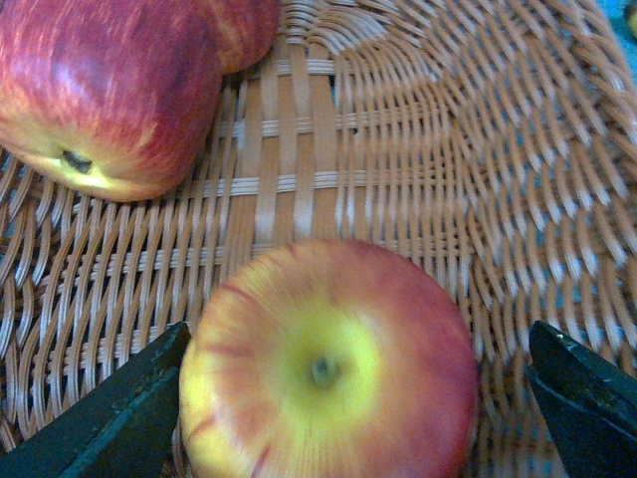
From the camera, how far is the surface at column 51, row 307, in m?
approx. 0.139 m
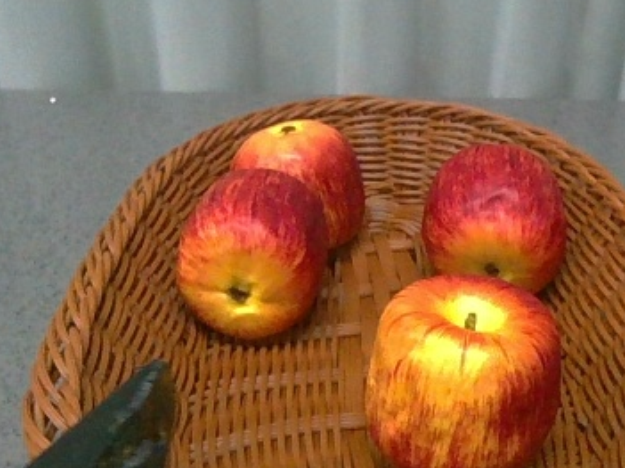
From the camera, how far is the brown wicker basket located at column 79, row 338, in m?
approx. 0.250 m
